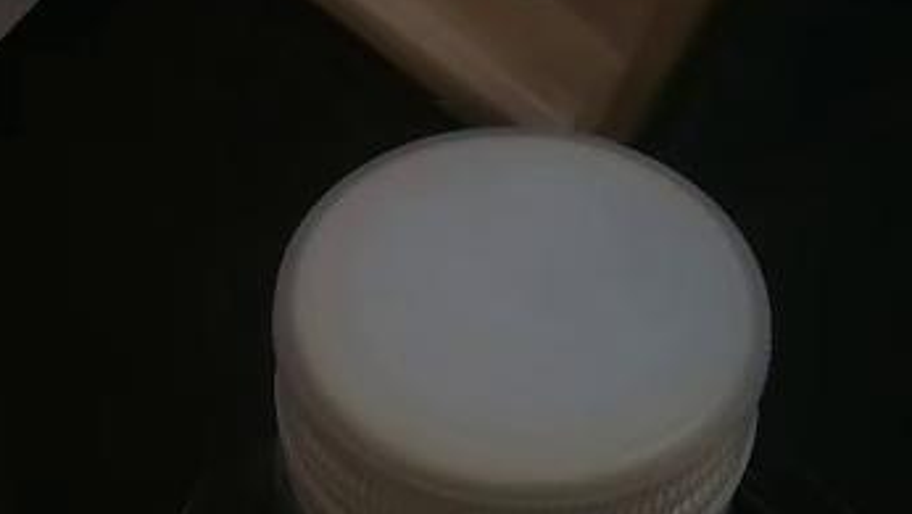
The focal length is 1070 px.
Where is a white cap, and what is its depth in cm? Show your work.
Location: (525, 320)
Edge pixels: (278, 378), (763, 378)
Apparent size = 763 - 278 = 485 px
True size ≈ 3.4 cm
Depth = focal length · true size / apparent size = 1070 · 3.4 / 485 = 7.5 cm
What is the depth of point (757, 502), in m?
0.084
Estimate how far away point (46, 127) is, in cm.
44.5
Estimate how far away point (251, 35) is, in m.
0.468
